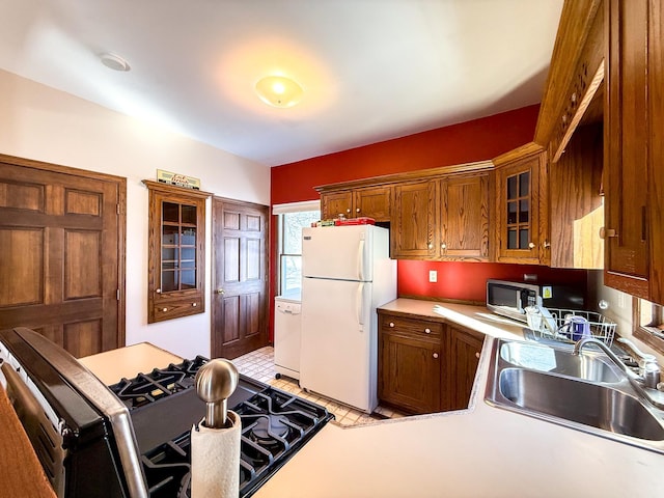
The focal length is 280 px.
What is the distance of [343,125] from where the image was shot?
2.70 metres

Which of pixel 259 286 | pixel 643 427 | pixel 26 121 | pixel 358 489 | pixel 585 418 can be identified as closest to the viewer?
pixel 358 489

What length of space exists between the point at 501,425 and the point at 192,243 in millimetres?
3130

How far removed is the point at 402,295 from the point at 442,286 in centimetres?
44

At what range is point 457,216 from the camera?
94.3 inches

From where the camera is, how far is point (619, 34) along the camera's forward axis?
676mm

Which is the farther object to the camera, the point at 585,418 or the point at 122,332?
the point at 122,332

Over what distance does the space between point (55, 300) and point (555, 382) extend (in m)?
3.32

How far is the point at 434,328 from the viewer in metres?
2.25

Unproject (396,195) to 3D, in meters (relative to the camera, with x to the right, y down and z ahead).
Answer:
(0.63, -0.52, 2.68)

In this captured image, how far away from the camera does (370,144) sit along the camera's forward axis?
321cm

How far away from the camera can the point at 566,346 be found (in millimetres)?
1576

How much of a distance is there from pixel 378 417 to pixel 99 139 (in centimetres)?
341

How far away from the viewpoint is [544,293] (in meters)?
1.99

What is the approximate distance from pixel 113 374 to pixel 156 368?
0.67 feet

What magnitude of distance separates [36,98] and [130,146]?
0.63 metres

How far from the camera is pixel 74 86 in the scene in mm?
2123

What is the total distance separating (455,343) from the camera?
2.12 meters

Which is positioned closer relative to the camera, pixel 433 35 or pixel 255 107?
pixel 433 35

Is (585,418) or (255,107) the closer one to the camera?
(585,418)

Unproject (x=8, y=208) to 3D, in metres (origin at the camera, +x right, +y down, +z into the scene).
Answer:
(-2.29, -0.29, 1.96)

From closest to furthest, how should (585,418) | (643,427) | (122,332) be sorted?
(643,427)
(585,418)
(122,332)

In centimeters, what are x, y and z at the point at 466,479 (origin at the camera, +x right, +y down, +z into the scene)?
(33, 57, 68)
